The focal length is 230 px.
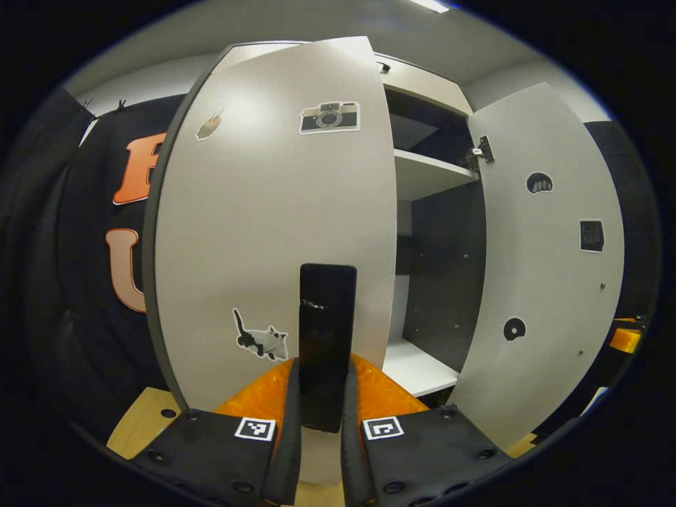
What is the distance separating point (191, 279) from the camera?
190 millimetres

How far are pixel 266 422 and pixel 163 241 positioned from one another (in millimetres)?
229

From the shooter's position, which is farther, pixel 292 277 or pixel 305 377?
pixel 292 277

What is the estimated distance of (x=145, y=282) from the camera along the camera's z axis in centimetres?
19.0

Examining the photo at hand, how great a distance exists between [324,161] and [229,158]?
3.99 inches

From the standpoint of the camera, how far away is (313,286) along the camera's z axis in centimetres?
11.0

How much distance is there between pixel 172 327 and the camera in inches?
7.52

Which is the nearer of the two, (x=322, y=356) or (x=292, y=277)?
(x=322, y=356)

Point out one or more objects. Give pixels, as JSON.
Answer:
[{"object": "dark back panel", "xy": [445, 267]}]

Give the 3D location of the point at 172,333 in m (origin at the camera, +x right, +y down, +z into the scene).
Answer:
(-0.188, 0.104, 0.191)

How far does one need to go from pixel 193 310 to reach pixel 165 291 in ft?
0.15

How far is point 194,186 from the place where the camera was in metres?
0.19

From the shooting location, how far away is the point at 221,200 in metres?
0.19

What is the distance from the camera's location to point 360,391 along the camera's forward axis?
87 mm

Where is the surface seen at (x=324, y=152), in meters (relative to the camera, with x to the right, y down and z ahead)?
(-0.009, -0.095, 0.170)

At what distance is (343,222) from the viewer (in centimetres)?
16.5

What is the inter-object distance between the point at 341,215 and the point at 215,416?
15.9 centimetres
